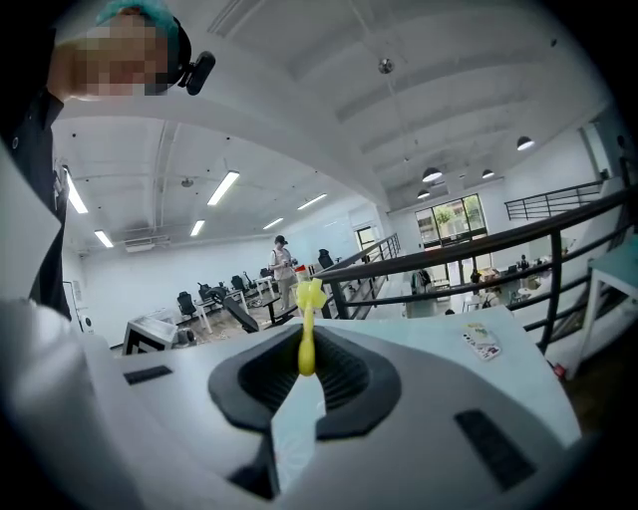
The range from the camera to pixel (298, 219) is 223.3 inches.
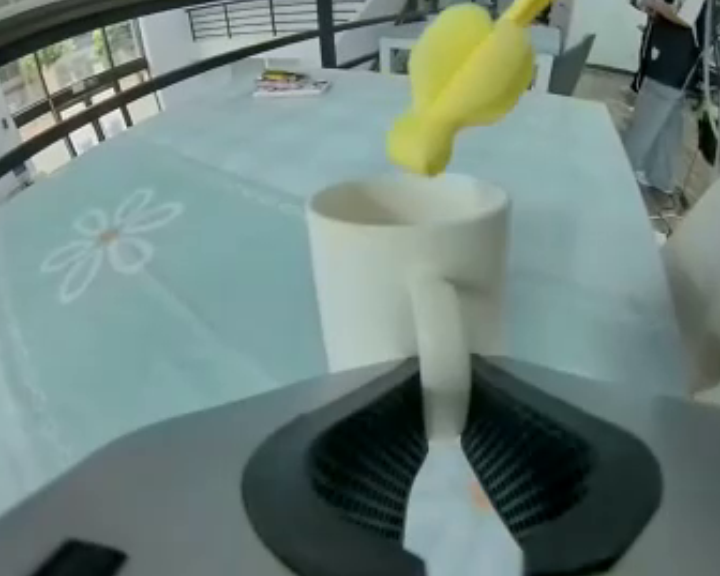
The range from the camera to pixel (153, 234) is 11.3 inches.
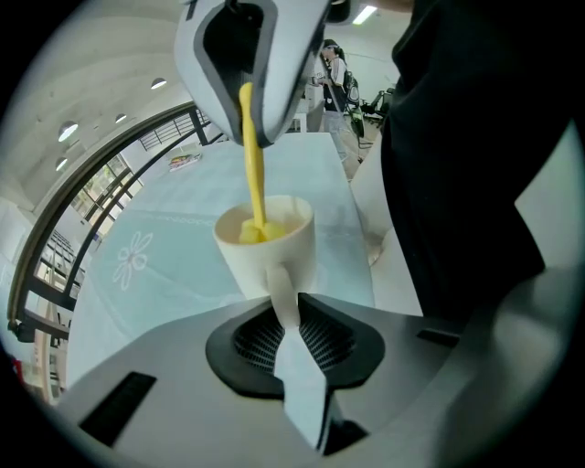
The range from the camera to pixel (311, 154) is 14.9 inches.
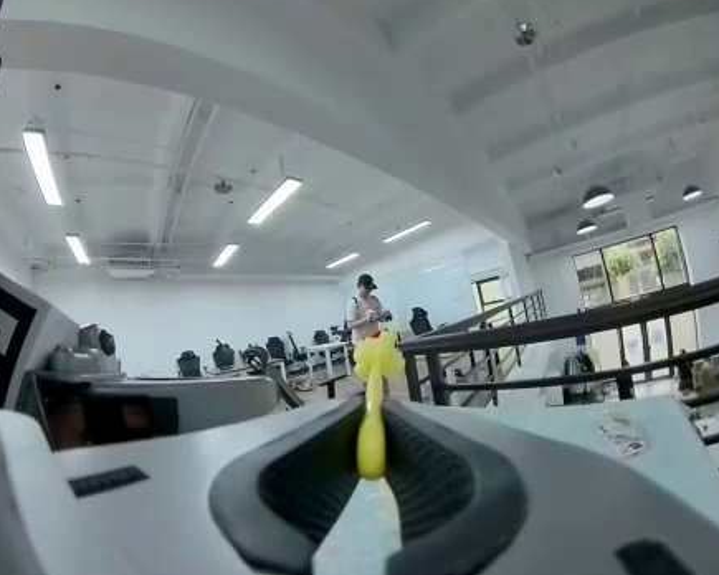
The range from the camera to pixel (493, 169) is 147.2 inches.
